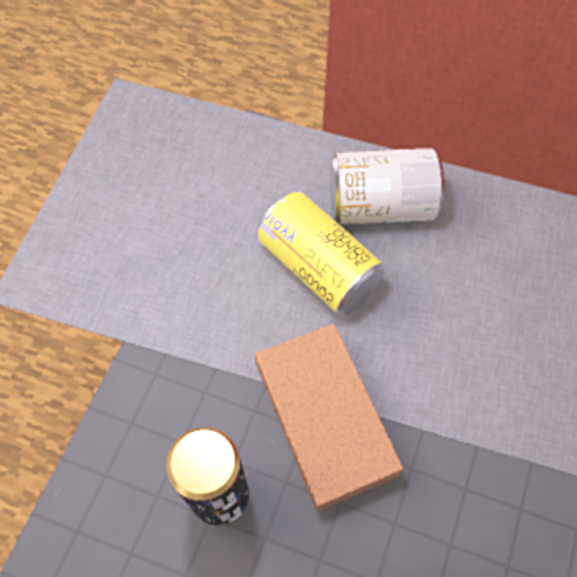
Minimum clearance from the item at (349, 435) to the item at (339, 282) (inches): 0.5
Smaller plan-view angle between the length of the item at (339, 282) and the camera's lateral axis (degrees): 47
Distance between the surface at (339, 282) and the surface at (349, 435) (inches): 5.6
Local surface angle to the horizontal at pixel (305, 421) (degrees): 0
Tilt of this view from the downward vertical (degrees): 27
